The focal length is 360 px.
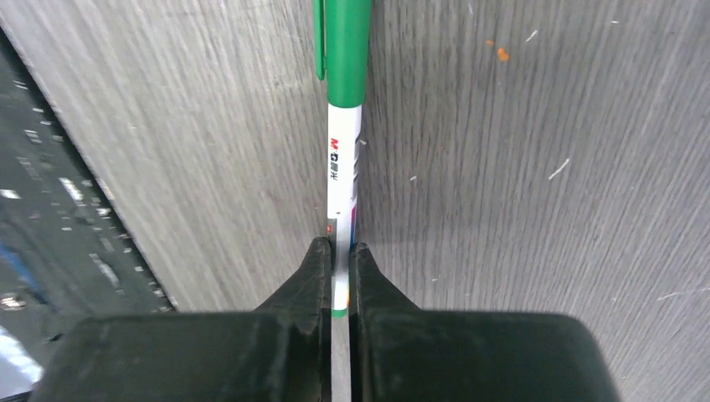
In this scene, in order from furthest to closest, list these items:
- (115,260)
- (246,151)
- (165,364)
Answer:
(115,260) > (246,151) > (165,364)

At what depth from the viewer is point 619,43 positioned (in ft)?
0.333

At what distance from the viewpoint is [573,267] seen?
6.11 inches

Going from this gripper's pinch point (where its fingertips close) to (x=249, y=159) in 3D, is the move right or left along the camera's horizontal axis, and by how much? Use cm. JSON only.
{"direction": "left", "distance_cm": 3.4}

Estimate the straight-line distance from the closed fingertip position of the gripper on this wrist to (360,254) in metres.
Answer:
0.026

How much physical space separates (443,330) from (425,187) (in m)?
0.105

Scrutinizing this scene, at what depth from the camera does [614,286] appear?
160 millimetres

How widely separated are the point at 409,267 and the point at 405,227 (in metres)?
0.024

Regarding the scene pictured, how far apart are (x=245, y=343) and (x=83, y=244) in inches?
6.84

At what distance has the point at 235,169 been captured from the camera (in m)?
0.135

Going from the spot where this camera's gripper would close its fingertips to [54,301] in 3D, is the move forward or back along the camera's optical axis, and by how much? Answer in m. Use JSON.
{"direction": "forward", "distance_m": 0.041}

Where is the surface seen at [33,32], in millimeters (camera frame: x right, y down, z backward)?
(-97, -53, -109)

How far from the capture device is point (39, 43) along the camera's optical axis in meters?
0.111

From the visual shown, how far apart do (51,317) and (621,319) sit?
0.300m

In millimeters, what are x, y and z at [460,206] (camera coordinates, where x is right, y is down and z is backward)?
(42, 0, -139)

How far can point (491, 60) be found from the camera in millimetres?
107

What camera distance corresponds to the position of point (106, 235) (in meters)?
0.160

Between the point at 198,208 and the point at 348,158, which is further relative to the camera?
the point at 198,208

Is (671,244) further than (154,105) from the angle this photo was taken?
Yes

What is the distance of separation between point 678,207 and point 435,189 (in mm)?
91

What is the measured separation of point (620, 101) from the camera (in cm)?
11.1

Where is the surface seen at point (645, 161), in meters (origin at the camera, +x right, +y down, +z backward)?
(0.101, -0.015, -0.123)

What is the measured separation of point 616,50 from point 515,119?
0.032m

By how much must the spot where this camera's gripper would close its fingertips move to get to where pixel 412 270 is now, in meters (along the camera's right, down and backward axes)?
(0.031, 0.011, -0.013)

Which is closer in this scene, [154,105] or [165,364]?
[165,364]

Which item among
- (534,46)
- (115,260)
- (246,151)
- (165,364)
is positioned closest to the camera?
(165,364)

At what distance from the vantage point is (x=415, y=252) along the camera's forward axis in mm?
155
